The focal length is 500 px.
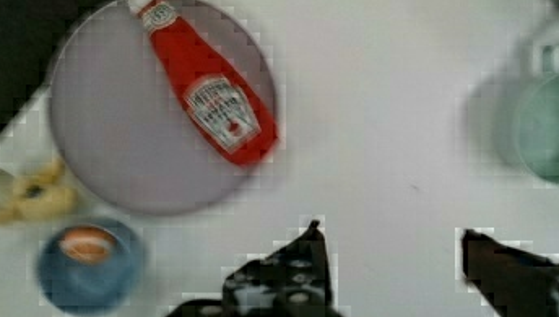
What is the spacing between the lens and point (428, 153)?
564 millimetres

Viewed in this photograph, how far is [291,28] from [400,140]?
0.178 meters

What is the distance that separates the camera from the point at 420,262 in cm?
55.8

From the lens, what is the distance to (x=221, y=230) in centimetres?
56.0

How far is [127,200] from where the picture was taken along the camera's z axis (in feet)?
1.827

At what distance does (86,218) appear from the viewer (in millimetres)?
554

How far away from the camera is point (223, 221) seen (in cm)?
56.0

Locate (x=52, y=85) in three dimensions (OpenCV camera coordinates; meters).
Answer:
(-0.248, -0.080, 0.562)

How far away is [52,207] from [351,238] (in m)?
0.321

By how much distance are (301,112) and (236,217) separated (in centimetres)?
13.8

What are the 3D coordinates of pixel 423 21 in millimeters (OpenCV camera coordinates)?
(165, -157, 571)

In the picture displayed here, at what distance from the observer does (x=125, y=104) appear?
1.854 feet

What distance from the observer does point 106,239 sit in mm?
522

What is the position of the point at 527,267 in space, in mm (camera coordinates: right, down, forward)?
(69, 30, 137)

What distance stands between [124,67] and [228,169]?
0.163 metres

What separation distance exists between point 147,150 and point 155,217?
7.4cm

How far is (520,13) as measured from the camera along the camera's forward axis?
56.7 centimetres

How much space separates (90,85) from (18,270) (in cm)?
21.6
